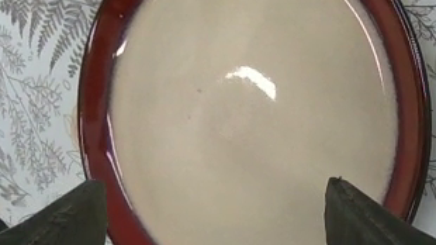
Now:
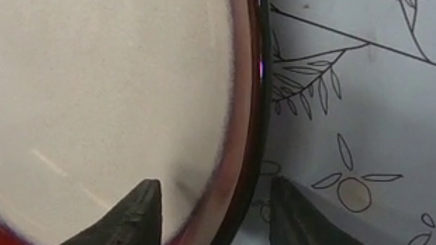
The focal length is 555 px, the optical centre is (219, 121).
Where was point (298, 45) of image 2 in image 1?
[433, 152]
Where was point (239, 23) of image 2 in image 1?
[404, 134]
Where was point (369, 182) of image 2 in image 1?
out of view
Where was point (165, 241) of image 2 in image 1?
out of view
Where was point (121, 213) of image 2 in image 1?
on the gripper
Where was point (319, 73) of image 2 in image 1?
out of view
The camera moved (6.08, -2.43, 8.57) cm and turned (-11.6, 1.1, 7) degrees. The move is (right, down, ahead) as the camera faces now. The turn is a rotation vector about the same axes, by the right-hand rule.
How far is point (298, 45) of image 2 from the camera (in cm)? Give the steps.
Same point in image 1: (433, 152)
Lens distortion: small
With the camera's turn undone = (433, 152) rotated by (11.6, -1.1, -7) degrees = (419, 13)
Disparity in x = 419 − 298 = 121 px
Pixels from centre = 419 − 219 = 200 px
Depth = (focal length × move right − pixels from centre × move ahead) / disparity = (555 × 6.08 − 200 × 8.57) / 121 = (3374.4 − 1714) / 121 = 1660.4 / 121 = 13.7 cm
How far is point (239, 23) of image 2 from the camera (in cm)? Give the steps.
Same point in image 1: (404, 134)
Lens distortion: small
With the camera's turn undone = (404, 134) rotated by (11.6, -1.1, -7) degrees = (389, -1)
Disparity in x = 389 − 239 = 150 px
Pixels from centre = 389 − 219 = 170 px
Depth = (focal length × move right − pixels from centre × move ahead) / disparity = (555 × 6.08 − 170 × 8.57) / 150 = (3374.4 − 1456.9) / 150 = 1917.5 / 150 = 12.8 cm
